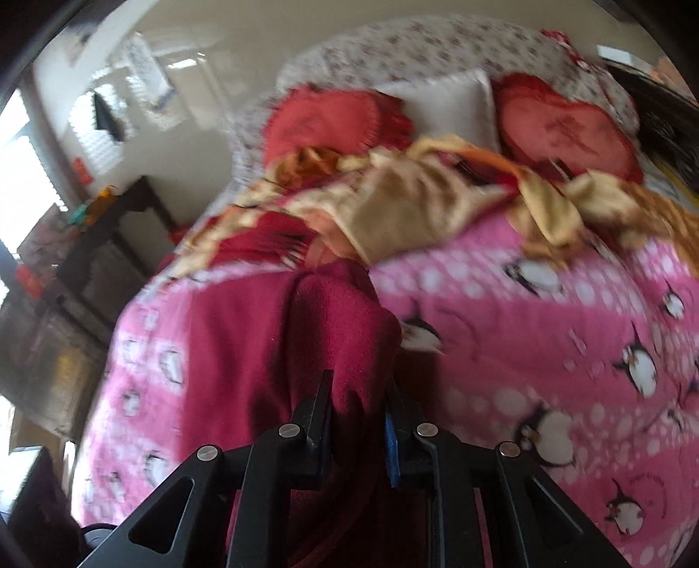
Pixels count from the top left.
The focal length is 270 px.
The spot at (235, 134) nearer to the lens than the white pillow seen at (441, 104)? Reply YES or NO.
NO.
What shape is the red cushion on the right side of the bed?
It looks heart-shaped.
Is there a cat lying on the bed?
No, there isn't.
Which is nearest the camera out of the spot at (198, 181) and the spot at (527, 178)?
The spot at (527, 178).
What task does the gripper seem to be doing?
It seems to be picking up or handling a dark red cloth on a bed.
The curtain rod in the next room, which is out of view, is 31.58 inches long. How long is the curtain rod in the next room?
31.58 inches
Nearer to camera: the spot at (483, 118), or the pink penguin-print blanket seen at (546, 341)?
The pink penguin-print blanket seen at (546, 341).
